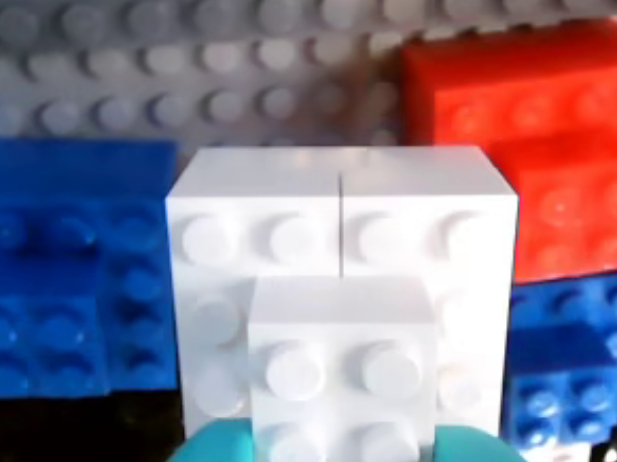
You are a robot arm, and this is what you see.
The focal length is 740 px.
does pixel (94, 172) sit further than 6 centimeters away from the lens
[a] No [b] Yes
[b] Yes
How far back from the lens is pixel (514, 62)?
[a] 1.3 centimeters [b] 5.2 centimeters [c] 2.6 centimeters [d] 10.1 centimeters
[d] 10.1 centimeters
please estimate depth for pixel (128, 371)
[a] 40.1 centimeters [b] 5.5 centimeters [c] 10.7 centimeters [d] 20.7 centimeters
[c] 10.7 centimeters
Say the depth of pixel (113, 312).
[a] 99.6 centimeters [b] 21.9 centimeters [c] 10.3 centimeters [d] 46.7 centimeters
[c] 10.3 centimeters
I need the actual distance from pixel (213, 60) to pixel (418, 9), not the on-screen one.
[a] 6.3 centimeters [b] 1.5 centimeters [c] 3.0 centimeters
[c] 3.0 centimeters
